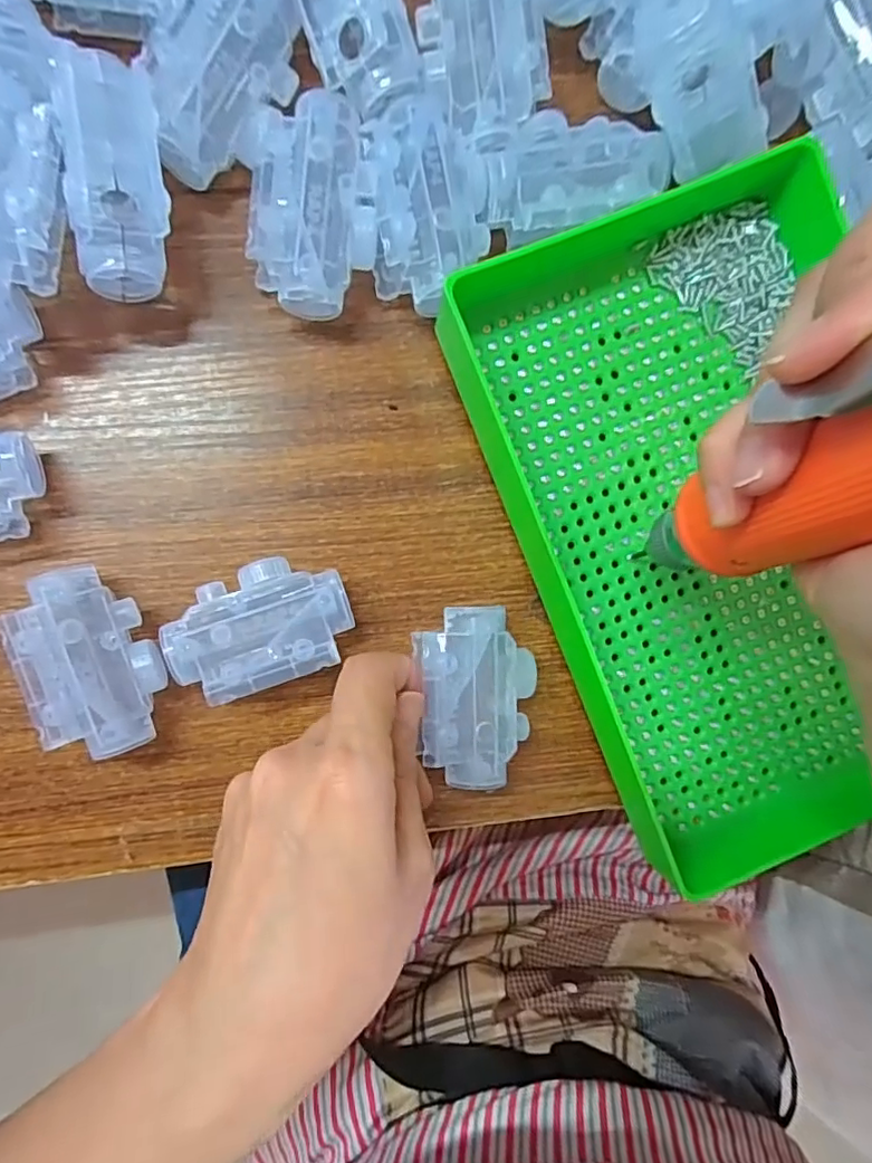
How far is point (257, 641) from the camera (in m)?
0.223
